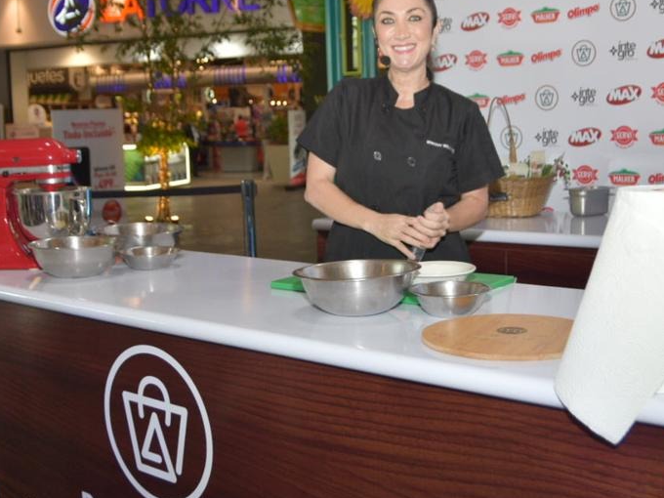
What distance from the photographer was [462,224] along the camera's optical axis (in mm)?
2564

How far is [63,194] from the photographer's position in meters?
2.60

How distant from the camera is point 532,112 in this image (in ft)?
15.5

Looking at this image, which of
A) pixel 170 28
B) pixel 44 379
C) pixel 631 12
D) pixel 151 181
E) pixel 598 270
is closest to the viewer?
pixel 598 270

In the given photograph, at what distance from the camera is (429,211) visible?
213 centimetres

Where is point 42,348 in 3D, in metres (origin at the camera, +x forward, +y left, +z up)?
(2.38, 0.79, -0.27)

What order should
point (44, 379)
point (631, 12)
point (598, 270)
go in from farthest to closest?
point (631, 12), point (44, 379), point (598, 270)

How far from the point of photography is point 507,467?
148 centimetres

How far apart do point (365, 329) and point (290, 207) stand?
11256mm

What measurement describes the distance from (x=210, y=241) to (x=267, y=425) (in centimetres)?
810

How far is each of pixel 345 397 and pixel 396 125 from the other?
1.16 metres

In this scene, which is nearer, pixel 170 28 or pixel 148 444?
pixel 148 444

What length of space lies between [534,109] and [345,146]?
7.74 feet

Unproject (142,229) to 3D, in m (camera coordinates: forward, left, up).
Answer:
(2.81, 0.62, 0.06)

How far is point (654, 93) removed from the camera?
429 centimetres

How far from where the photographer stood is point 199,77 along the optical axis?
456 inches

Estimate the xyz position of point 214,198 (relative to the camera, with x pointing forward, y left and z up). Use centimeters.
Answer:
(1523, 209, 90)

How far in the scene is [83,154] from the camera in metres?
8.85

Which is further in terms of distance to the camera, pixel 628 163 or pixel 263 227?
pixel 263 227

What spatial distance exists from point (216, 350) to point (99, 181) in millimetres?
7472

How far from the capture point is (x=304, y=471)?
180 cm

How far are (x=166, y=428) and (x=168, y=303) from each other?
0.30m

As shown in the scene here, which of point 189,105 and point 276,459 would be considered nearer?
point 276,459
